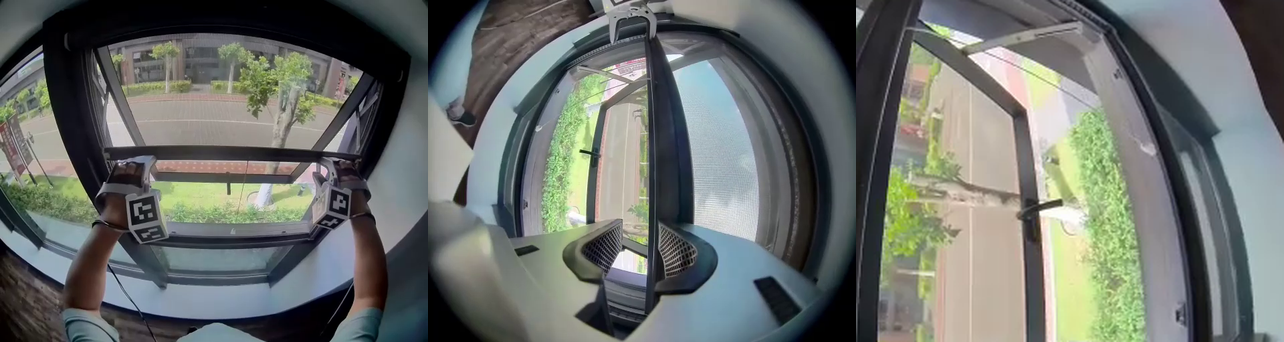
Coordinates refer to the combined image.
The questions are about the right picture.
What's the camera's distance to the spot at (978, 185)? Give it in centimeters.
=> About 48.7 centimeters
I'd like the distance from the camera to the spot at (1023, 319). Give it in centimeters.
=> About 47.4 centimeters
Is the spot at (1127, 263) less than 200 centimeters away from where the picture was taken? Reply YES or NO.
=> NO
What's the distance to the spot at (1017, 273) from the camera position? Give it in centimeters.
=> About 51.1 centimeters
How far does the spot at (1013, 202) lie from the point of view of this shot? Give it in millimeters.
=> About 601 millimeters
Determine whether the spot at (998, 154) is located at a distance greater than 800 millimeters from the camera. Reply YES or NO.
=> NO
